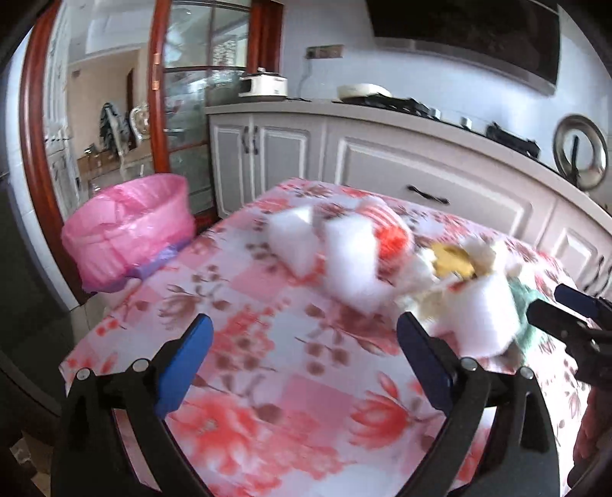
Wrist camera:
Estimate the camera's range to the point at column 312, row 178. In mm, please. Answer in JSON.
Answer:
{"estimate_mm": 839}
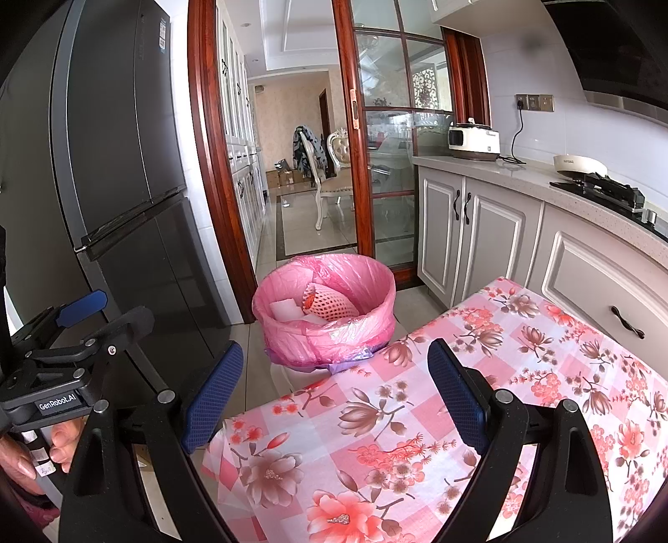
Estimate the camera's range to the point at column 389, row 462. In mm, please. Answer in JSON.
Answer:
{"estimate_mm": 226}
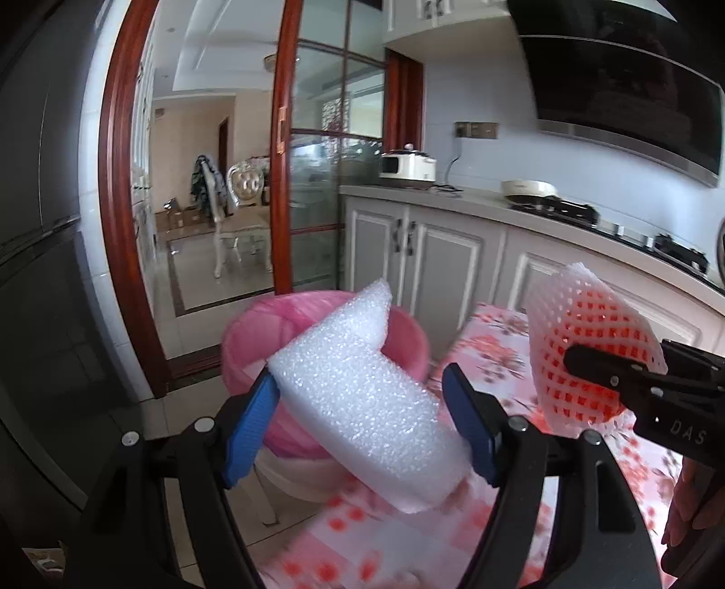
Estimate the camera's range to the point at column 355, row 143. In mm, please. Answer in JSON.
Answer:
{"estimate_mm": 1366}
